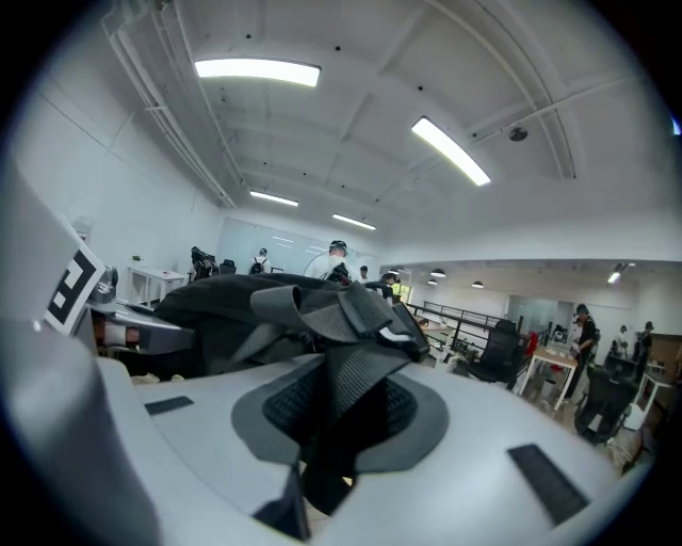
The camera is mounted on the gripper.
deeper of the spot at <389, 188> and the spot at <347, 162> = spot at <389, 188>
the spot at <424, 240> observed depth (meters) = 3.94
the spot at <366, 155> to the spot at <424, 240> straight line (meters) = 2.54
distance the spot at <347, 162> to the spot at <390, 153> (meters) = 0.93
